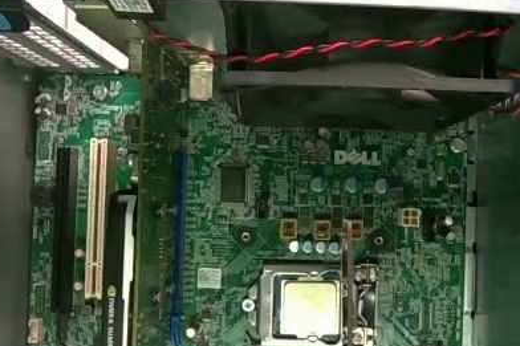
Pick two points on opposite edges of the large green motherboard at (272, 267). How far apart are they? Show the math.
Physical span ≈ 24.2 cm
Endpoints: (32, 264), (462, 271)
Span in pixels = √((462 − 32)² + (271 − 264)²) = 430 px
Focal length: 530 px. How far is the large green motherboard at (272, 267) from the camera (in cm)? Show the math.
Depth = focal length × physical span / span in pixels = 530 × 24.2 / 430 = 29.8 cm
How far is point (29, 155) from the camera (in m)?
0.293
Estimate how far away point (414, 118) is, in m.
0.229
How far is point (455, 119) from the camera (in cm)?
22.5
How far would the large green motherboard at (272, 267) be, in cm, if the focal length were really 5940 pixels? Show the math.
Depth = focal length × physical span / span in pixels = 5940 × 24.2 / 430 = 334.3 cm
